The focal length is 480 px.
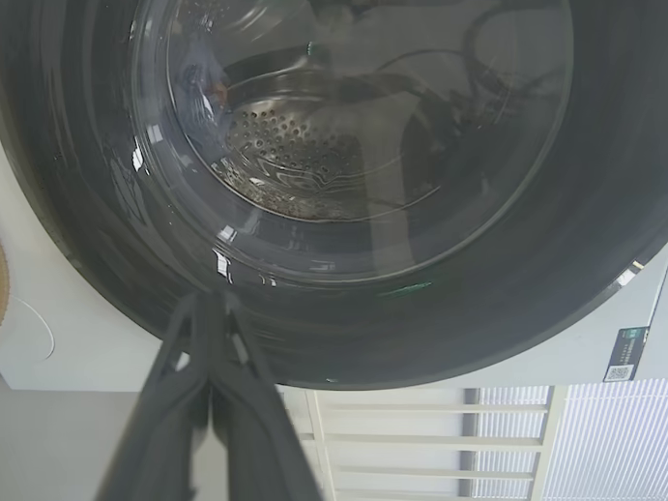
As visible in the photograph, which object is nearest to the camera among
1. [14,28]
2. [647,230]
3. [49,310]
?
[14,28]

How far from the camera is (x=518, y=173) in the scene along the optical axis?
1.163 feet

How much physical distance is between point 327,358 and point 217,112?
0.722ft

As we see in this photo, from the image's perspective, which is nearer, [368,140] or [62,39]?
[62,39]

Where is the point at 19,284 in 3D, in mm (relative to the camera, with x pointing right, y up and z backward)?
(-309, -37, -420)

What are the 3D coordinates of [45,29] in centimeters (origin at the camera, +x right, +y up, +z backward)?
(-18.1, 14.2, -26.3)

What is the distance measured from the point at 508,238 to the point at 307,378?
19.3 centimetres

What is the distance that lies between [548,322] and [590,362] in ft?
0.37

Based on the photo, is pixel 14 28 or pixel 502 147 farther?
pixel 502 147

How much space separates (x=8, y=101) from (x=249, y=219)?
0.21 meters

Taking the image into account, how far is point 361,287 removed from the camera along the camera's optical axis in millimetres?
404

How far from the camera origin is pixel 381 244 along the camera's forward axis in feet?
1.30

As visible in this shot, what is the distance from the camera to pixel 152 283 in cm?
37.3

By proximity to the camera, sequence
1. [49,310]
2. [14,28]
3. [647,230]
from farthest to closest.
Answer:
[49,310] → [647,230] → [14,28]

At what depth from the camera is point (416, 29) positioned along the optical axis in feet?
1.05

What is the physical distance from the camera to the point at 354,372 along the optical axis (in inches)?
16.49

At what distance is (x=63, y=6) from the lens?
259 millimetres

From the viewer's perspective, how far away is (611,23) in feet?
0.96

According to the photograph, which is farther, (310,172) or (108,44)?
(310,172)

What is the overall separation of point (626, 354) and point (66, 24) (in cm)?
51.5

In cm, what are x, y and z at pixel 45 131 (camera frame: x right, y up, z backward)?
(-20.1, 8.4, -29.6)

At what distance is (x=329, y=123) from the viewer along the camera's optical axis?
358mm

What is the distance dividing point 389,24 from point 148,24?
6.50 inches
